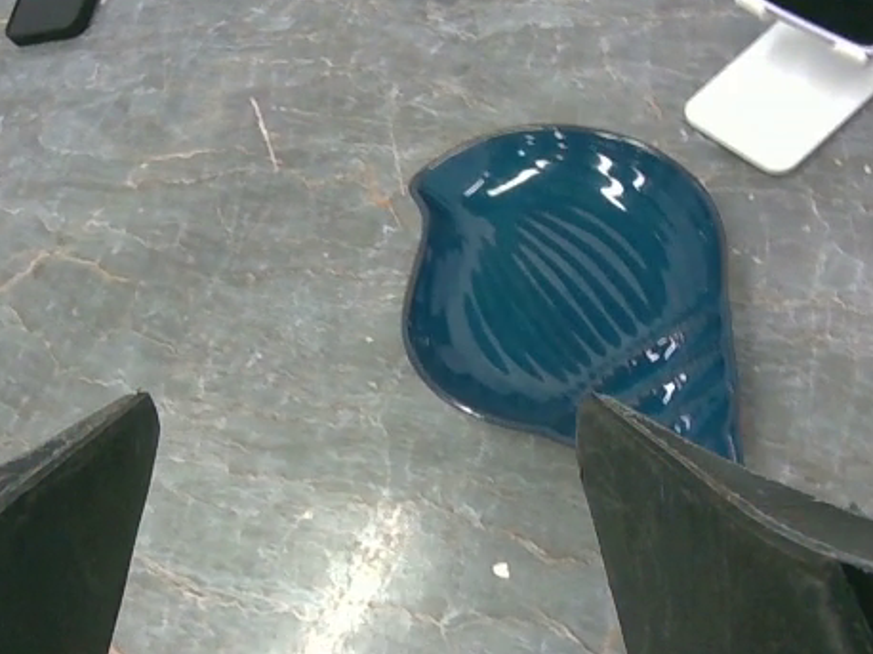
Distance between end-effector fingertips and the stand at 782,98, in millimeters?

Approximately 347 mm

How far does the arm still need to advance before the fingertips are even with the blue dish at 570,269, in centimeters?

Approximately 17.8 cm

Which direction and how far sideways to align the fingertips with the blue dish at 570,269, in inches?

4.0 in to the right

